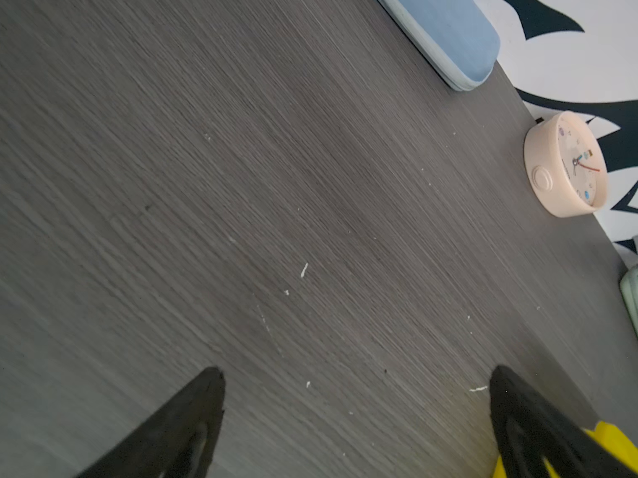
- the spot at pixel (365, 263) depth estimate: 0.213 m
- the spot at pixel (629, 34)/the spot at pixel (132, 376) farther from lens: the spot at pixel (629, 34)
- depth order the spot at pixel (49, 184) vs the spot at pixel (580, 54) - farther: the spot at pixel (580, 54)
- est. distance the spot at pixel (132, 376) to the spot at pixel (365, 263): 0.150 m
- the spot at pixel (601, 59) z-depth: 0.296 m
